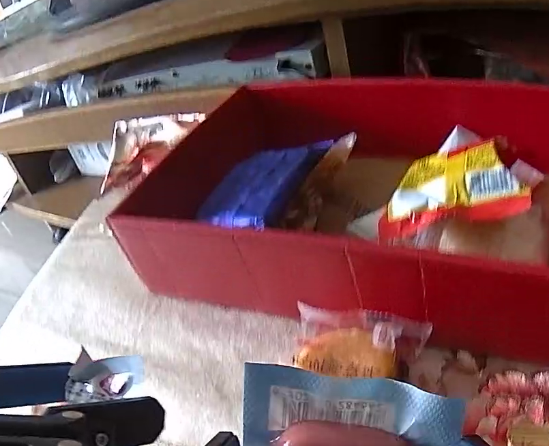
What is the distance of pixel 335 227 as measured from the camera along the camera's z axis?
34.6 cm

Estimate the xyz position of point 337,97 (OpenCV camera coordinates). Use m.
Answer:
(0.046, -0.099, 0.388)

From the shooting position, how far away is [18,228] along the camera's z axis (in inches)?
46.90

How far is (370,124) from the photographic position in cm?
38.7

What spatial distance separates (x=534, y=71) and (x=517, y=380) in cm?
32.1

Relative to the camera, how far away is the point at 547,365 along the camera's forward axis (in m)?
0.22

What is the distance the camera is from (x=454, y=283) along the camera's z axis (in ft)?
0.69

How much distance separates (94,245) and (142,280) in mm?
104

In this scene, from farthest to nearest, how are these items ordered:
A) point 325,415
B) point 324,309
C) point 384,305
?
point 324,309, point 384,305, point 325,415

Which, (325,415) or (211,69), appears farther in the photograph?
(211,69)

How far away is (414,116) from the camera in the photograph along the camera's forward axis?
1.200 ft

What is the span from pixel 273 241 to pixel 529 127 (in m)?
0.21

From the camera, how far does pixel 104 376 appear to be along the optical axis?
0.641ft

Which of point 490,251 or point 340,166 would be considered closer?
point 490,251

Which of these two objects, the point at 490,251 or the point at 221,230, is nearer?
the point at 490,251

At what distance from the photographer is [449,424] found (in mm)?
123

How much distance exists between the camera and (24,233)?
3.765ft

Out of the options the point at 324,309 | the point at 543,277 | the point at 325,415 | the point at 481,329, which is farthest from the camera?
the point at 324,309

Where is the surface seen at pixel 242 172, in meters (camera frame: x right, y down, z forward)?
(-0.022, -0.035, 0.347)

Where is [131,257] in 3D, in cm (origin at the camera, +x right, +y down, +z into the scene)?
(-9.4, 2.0, 32.6)

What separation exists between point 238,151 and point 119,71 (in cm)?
30.5

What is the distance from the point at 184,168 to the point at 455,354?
0.752 feet

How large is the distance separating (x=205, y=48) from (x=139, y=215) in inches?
11.96
